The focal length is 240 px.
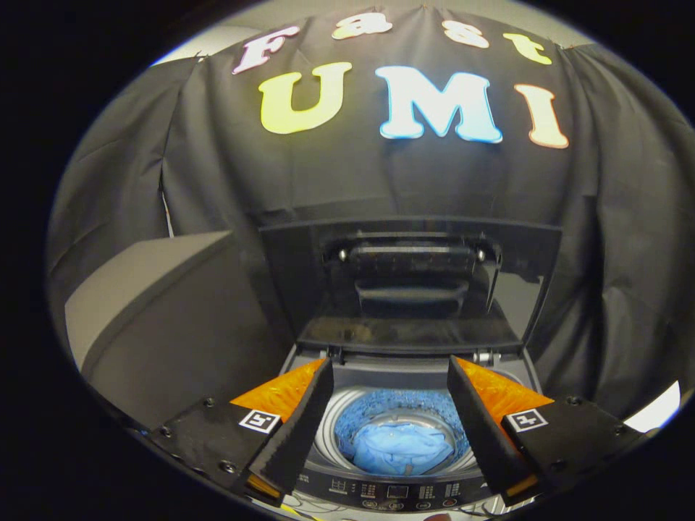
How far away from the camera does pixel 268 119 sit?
24.29 inches

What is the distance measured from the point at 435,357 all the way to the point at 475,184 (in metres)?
0.524

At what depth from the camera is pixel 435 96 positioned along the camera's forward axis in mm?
465

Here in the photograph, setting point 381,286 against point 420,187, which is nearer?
point 381,286

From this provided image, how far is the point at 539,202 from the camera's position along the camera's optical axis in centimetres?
52.5

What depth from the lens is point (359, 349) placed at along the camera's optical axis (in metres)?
0.337

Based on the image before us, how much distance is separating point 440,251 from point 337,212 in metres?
0.486

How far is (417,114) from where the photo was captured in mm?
501

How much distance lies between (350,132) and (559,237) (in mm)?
605

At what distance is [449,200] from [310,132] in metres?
0.473

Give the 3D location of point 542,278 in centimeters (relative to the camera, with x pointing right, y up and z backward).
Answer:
(23.5, -2.4, -21.6)

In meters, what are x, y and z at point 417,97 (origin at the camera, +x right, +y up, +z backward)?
(0.156, 0.516, -0.477)

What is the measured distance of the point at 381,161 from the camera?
0.591 m

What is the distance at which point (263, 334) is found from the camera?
376 mm

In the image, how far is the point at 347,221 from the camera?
0.249 meters

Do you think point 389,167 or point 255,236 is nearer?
point 389,167
